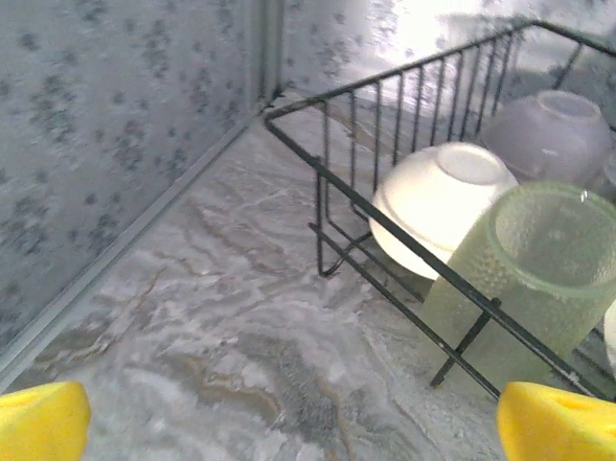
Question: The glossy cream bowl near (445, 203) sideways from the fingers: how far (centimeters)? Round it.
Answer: Right by 10 centimeters.

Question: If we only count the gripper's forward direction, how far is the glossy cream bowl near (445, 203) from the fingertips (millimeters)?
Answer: 189 millimeters.

